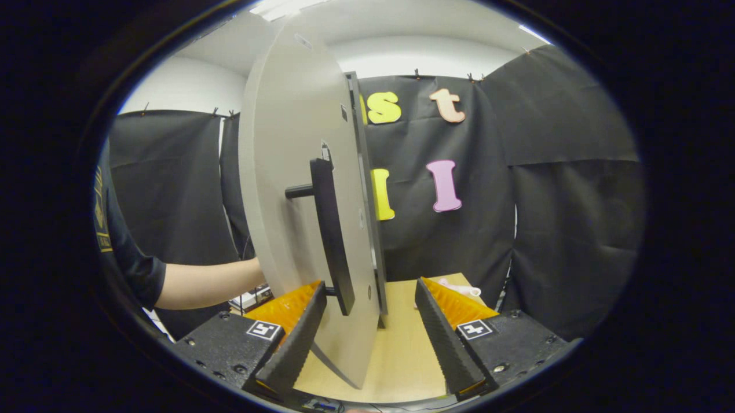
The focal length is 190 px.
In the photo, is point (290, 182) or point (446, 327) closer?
point (446, 327)

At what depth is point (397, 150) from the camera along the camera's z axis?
0.637m

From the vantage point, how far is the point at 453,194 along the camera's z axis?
59.4 centimetres

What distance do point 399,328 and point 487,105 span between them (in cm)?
91.2

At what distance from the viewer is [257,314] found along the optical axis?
0.245ft

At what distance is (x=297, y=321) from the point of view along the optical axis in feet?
0.258

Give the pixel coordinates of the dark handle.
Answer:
(331,235)

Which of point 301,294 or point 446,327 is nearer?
point 446,327

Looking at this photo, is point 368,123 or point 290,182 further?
point 368,123

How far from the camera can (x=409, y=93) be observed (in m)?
0.600

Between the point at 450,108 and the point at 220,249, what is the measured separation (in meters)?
1.426

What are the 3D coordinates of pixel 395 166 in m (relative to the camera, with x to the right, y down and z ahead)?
(0.100, -0.162, 0.638)

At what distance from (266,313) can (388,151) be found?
2.132 feet

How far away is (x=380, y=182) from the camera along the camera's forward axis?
0.646 meters

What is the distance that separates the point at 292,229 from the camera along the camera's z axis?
12.2 centimetres

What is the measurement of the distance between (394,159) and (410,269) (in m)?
0.463

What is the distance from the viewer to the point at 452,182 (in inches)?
23.28

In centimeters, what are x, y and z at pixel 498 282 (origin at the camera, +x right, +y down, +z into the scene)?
(56.7, 36.8, 59.0)

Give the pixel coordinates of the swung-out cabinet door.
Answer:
[297,189]
